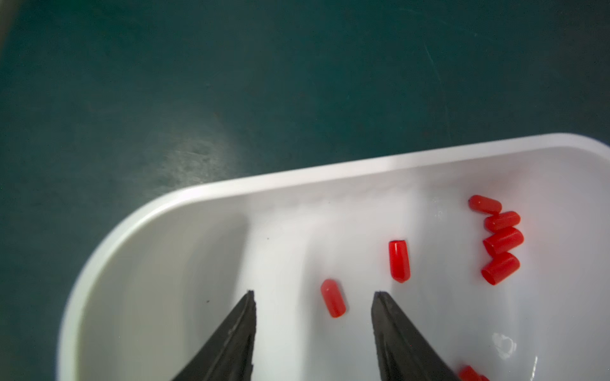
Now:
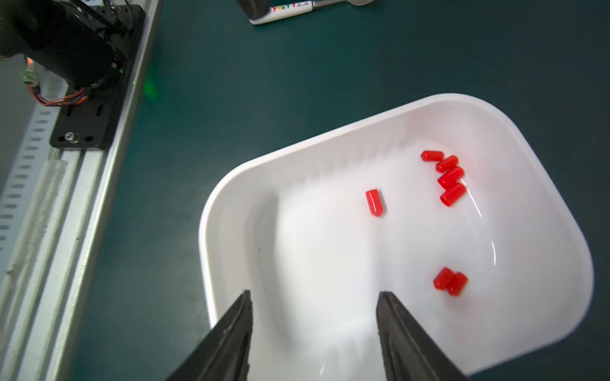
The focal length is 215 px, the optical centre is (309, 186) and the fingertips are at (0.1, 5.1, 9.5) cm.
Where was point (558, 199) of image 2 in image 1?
out of view
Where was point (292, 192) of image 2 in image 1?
[274, 219]
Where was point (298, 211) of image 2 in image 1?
[280, 249]
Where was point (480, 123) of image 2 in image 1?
[593, 186]
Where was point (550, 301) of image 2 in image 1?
out of view
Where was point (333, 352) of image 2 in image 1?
out of view
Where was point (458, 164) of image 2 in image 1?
[517, 226]
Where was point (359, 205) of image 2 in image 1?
[375, 256]
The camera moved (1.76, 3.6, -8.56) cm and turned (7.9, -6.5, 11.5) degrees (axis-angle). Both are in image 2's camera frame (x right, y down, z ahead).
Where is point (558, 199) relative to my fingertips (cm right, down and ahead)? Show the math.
In image 1: out of view, so can't triangulate
Depth by eye ≈ 15.7 cm
Right of the camera = (x - centre x) * depth / focal length = (558 - 309) * 15.7 / 215 = 18.2 cm
Down from the camera = (y - centre y) * depth / focal length = (199 - 186) * 15.7 / 215 = 0.9 cm
Offset = (right, down, depth) - fingertips = (18.2, 0.9, 15.7) - (0.1, 5.1, 9.5) = (18.1, -4.2, 6.2) cm
Between the fingers? no
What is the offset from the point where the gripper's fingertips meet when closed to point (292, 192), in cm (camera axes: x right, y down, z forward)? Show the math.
In image 1: (274, 219)
Lens distortion: small
Corrected for the turn = (274, 219) rotated by (-7.9, 6.5, -11.5) degrees = (308, 254)
Disparity in y = 254 - 192 = 62 px
Pixels from centre = 254 - 186 = 68 px
Depth = (focal length * move down - pixels from centre * move ahead) / disparity = (215 * 3.6 - 68 * (-8.56)) / 62 = (774 - (-582.08)) / 62 = 1356.08 / 62 = 21.9 cm
Right of the camera = (x - centre x) * depth / focal length = (292 - 309) * 21.9 / 215 = -1.7 cm
Down from the camera = (y - centre y) * depth / focal length = (192 - 186) * 21.9 / 215 = 0.6 cm
Offset = (right, down, depth) - fingertips = (-1.7, 0.6, 21.9) - (0.1, 5.1, 9.5) = (-1.8, -4.5, 12.4) cm
Between the fingers? no
